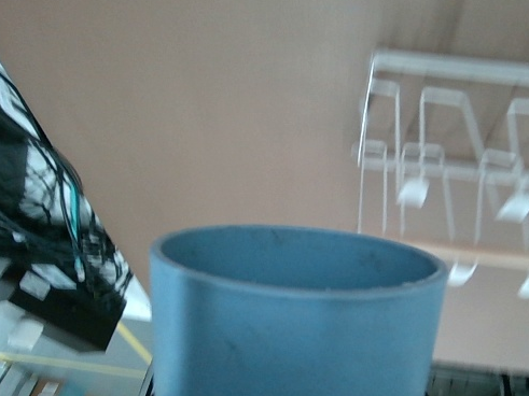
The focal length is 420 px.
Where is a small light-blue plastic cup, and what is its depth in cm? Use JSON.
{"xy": [294, 333], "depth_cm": 7.8}
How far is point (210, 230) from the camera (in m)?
0.128
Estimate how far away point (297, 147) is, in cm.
49.9
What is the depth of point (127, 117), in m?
0.495
